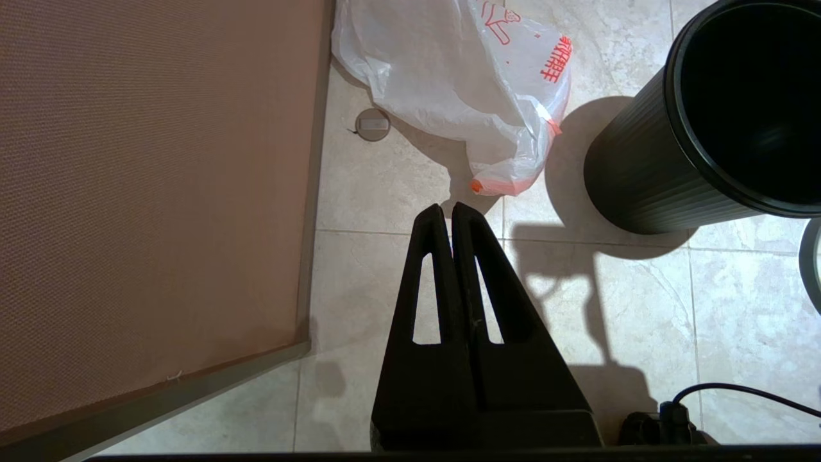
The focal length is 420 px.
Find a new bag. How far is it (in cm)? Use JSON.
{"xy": [449, 71], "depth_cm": 58.3}
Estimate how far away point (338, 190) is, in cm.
68.0
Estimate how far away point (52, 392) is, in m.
0.202
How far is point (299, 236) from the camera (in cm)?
58.1
